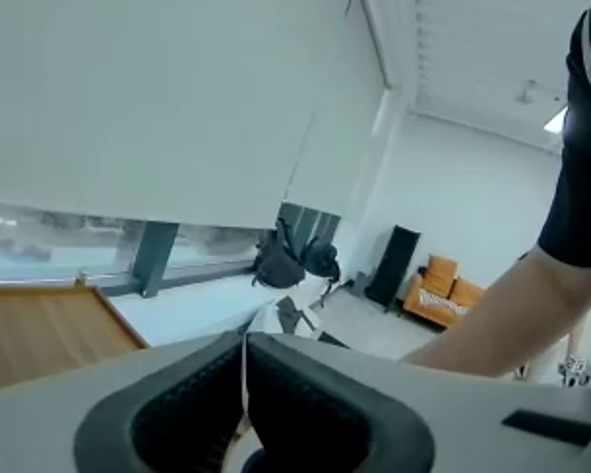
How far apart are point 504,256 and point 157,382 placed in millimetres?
4715

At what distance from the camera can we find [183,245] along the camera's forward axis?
1.648m

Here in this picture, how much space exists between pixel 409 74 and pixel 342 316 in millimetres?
3164

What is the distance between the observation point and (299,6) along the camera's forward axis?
4.168 ft

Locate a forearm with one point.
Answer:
(491, 320)

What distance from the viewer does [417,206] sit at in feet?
13.494

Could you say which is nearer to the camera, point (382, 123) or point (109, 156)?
point (109, 156)

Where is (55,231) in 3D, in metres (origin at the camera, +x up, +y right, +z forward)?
(-0.012, -0.949, 0.926)

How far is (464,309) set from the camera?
350.6cm

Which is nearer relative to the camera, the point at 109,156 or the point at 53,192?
the point at 53,192

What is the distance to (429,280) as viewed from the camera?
155.95 inches

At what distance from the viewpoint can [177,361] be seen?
85mm

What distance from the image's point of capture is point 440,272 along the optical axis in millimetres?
3929

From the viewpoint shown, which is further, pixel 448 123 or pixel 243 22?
pixel 448 123

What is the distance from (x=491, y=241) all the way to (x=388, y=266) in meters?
1.473

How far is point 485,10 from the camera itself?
1972 mm

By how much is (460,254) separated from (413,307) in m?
1.076

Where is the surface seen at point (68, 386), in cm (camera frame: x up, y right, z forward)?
(-4.4, -5.9, 6.2)
